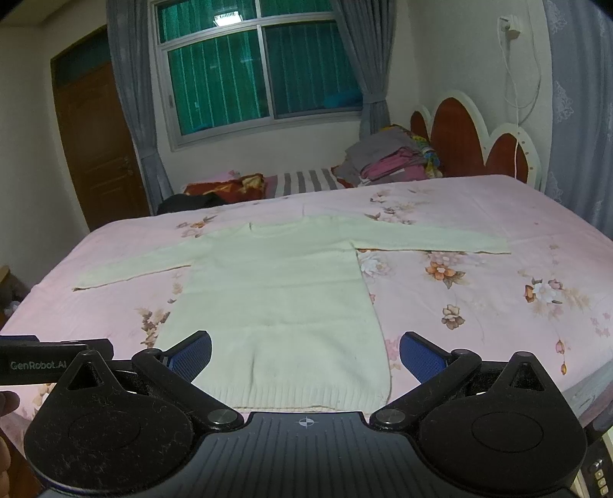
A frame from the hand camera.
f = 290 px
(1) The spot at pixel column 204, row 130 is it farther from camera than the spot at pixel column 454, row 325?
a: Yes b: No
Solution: a
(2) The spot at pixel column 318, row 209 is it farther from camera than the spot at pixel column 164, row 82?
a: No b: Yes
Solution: a
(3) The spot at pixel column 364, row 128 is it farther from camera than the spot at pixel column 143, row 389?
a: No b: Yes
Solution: b
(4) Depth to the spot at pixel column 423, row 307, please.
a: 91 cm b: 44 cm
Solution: b
